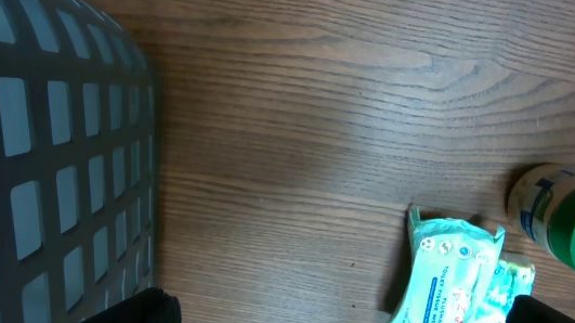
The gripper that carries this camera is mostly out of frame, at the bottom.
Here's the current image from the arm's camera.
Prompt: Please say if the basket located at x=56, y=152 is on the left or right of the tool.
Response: Left.

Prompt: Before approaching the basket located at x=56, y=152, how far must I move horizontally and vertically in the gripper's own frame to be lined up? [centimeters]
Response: 10.6 cm to the left / 2.6 cm up.

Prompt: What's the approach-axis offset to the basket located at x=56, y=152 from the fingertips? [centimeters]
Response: 5.2 cm.

